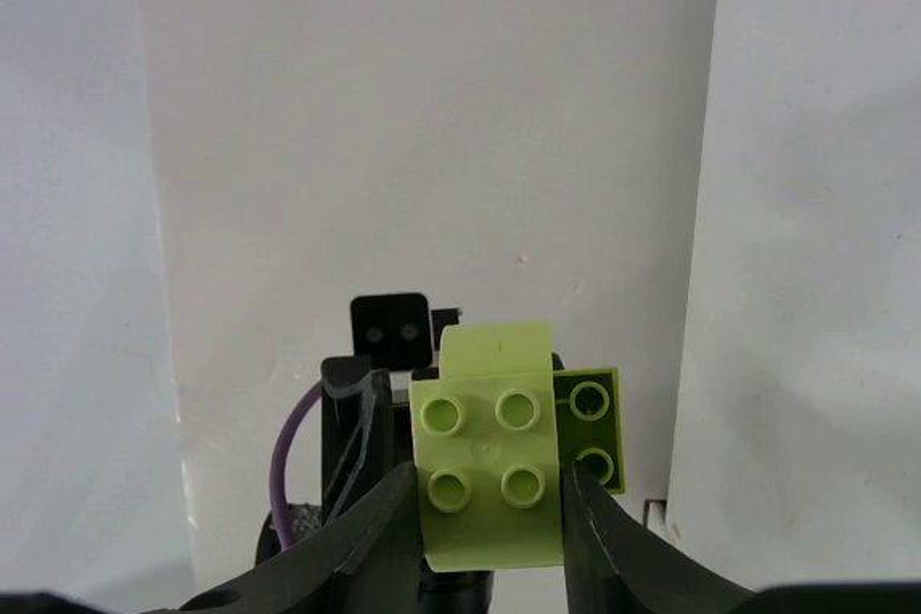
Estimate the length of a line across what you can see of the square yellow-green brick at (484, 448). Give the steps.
Actual span ≈ 4.3 cm
Endpoints: (480, 376), (493, 568)
Span in the image = √((493 − 480)² + (568 − 376)²) = 192 px
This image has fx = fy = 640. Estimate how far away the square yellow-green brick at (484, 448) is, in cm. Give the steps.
Distance = focal length × actual span / span in the image = 640 × 4.3 / 192 = 14.3 cm
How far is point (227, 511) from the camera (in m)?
0.755
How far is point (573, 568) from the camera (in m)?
0.117
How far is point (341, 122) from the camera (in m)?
0.637
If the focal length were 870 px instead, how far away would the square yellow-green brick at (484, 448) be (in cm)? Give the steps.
Distance = focal length × actual span / span in the image = 870 × 4.3 / 192 = 19.5 cm
